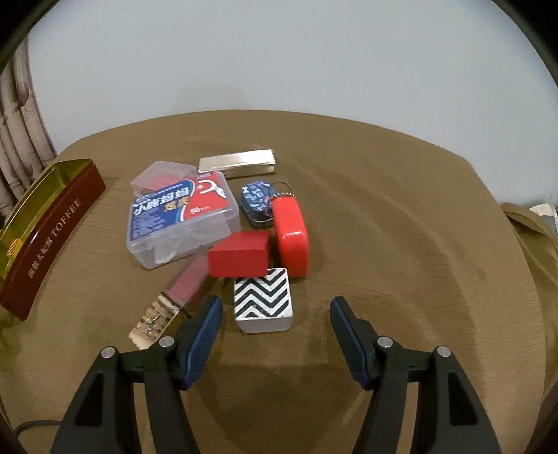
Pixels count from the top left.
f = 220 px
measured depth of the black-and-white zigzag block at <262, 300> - 0.113 m
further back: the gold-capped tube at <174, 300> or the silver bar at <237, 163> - the silver bar
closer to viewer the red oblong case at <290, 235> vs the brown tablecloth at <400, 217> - the red oblong case
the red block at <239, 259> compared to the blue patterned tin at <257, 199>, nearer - the red block
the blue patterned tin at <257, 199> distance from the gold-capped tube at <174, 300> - 0.099 m
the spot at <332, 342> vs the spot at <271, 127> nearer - the spot at <332, 342>
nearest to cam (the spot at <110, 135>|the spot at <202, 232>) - the spot at <202, 232>
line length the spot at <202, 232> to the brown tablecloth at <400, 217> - 0.180 m
